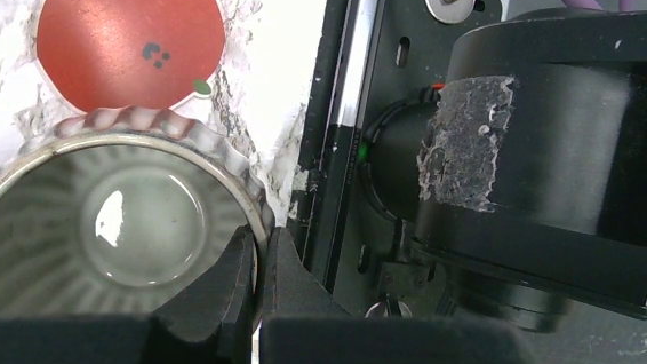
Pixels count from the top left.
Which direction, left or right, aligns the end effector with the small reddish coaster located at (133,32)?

Left

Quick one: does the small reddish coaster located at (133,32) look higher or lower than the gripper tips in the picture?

Higher

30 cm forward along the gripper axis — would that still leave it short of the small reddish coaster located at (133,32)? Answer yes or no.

No

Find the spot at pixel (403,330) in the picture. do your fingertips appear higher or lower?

Higher

